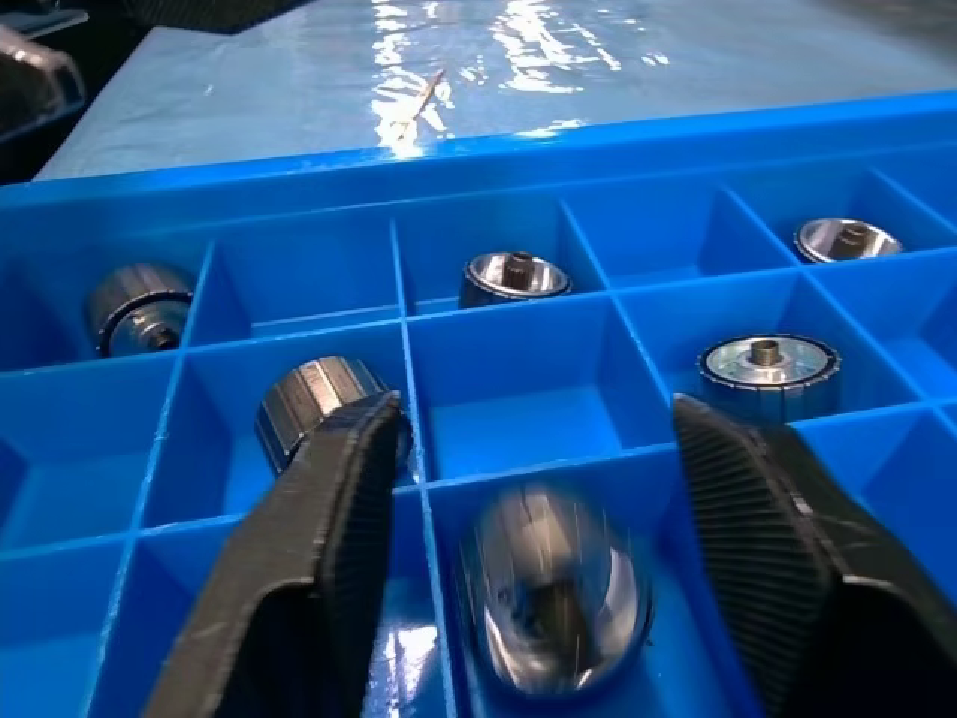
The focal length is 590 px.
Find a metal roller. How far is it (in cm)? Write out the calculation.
Position in the image: (555, 606)
Endpoints: (519, 488), (585, 687)
Apparent span = sqrt((585 - 519)**2 + (687 - 488)**2) = 210 px
Physical span ~ 3.7 cm
Depth = focal length * physical span / apparent span = 590 * 3.7 / 210 = 10.4 cm
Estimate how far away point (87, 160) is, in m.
0.305
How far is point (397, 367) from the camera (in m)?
0.154
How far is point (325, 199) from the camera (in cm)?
17.2
